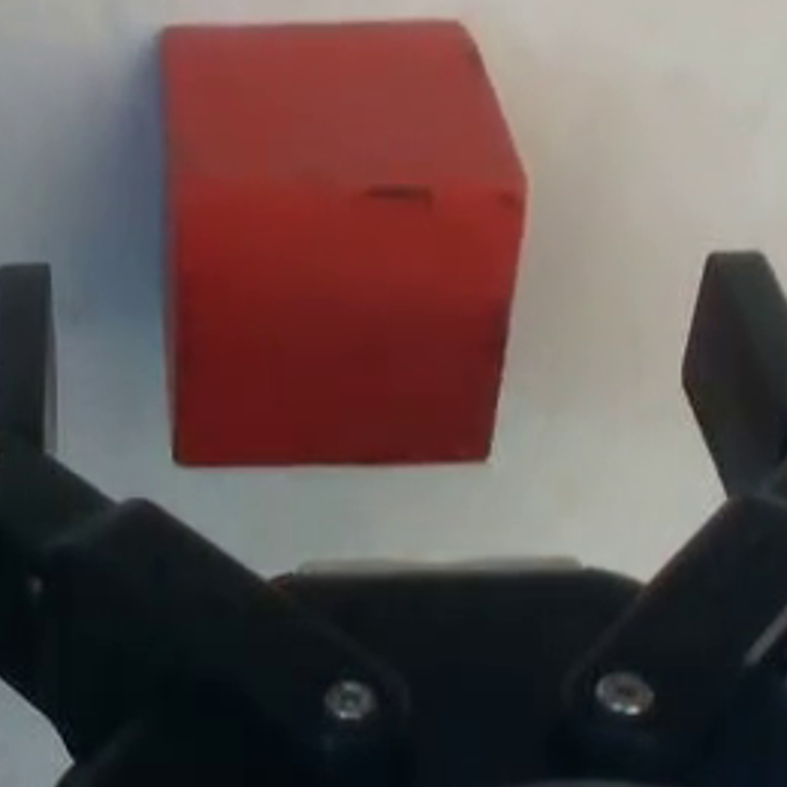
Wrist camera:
10 centimetres wide hole, the red cube pass or not
Write 1 for yes and 0 for no. 1
